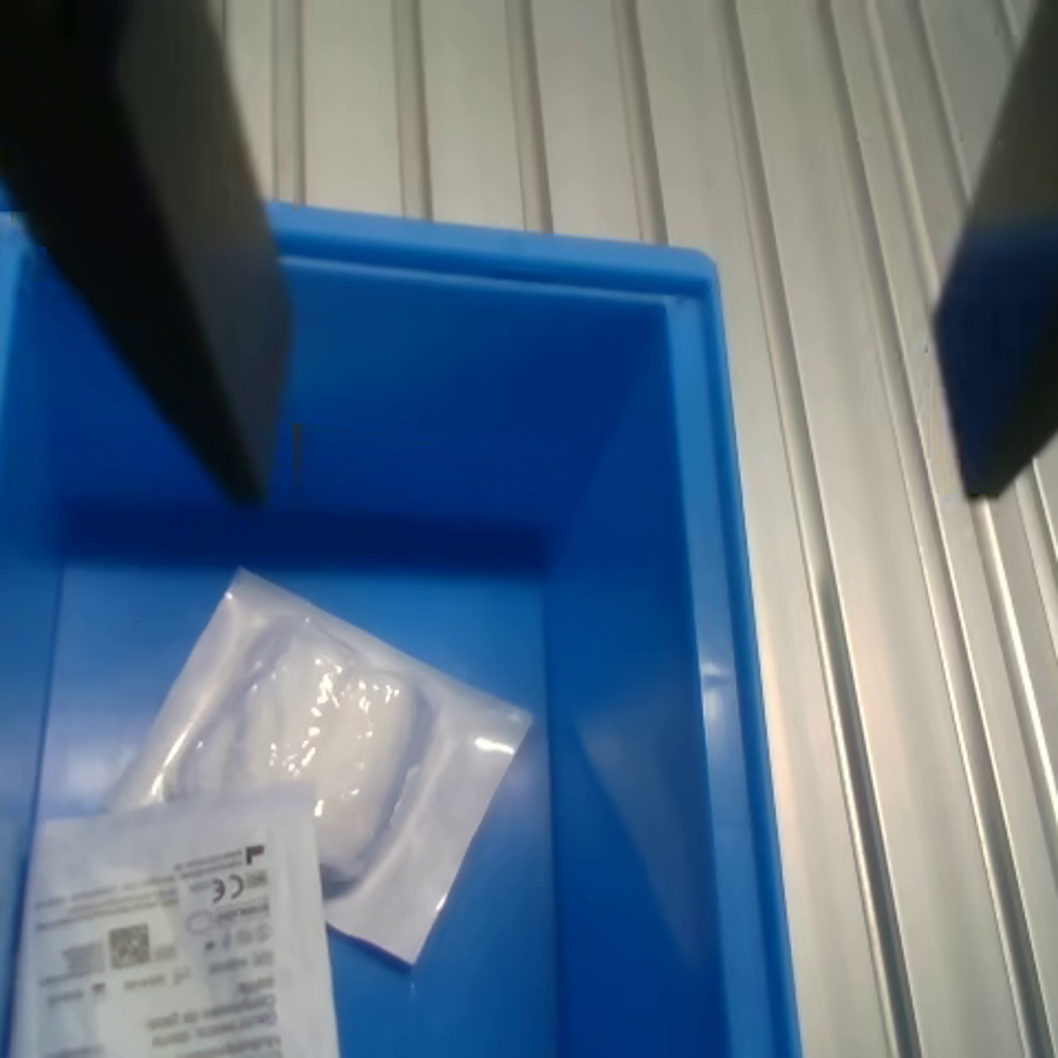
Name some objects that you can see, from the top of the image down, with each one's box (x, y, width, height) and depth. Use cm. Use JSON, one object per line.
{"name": "white gauze packet", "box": [110, 571, 421, 392], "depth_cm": 33.2}
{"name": "white gauze packet", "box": [11, 787, 328, 271], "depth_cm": 29.1}

